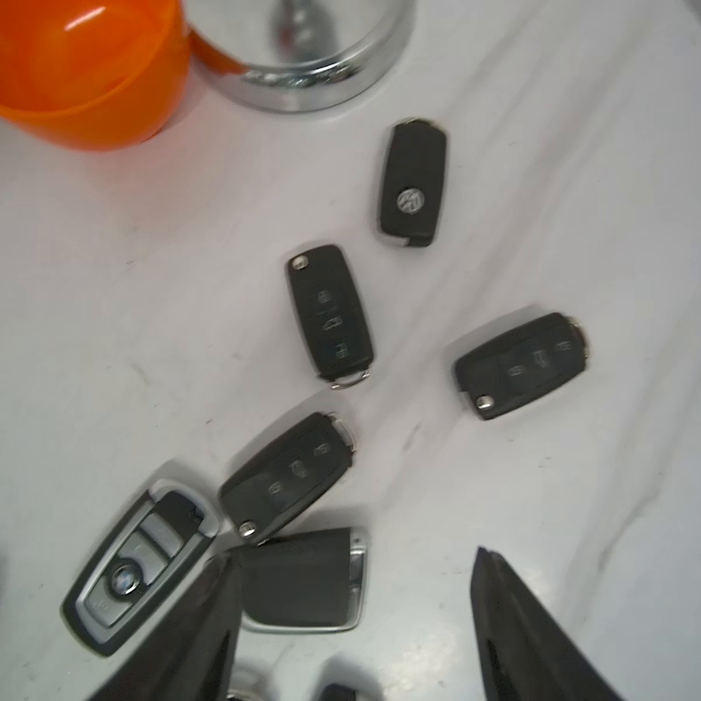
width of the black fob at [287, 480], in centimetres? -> 3 cm
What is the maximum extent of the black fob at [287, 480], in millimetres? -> 63 mm
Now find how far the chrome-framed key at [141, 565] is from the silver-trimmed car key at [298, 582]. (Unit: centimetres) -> 7 cm
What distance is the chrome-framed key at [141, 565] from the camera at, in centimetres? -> 18 cm
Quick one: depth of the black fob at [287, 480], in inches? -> 7 in
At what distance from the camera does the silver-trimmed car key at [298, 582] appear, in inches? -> 7 in
